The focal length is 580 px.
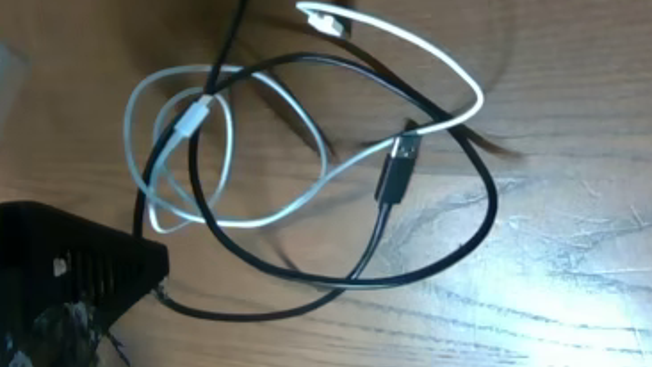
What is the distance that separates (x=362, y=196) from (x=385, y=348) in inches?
3.64

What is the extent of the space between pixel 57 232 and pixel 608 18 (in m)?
0.246

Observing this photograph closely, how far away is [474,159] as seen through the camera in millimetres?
295

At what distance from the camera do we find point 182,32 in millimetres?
356

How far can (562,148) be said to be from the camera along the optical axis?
27.4 cm

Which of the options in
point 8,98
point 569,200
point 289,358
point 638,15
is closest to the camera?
point 8,98

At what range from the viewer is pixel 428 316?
328mm

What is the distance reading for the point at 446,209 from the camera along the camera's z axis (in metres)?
0.308

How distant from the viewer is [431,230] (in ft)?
1.032

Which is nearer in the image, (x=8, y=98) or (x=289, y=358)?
(x=8, y=98)

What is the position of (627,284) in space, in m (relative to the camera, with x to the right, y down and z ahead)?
(0.149, 0.050, 0.276)

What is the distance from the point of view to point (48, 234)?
0.213 metres

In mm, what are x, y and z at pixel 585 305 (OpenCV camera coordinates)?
(132, 62, 287)

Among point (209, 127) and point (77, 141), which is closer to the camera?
point (209, 127)

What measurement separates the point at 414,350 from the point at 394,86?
15.3cm

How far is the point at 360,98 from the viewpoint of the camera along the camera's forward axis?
31.5cm

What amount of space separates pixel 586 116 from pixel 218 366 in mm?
289

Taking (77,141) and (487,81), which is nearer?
(487,81)

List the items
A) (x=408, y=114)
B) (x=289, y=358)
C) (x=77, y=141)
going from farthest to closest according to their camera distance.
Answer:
(x=77, y=141) > (x=289, y=358) > (x=408, y=114)

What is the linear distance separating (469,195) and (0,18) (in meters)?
0.352

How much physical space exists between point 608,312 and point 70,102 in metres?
0.364

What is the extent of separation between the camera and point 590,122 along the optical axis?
266 millimetres

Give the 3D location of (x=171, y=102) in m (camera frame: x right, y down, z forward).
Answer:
(-0.096, -0.052, 0.372)
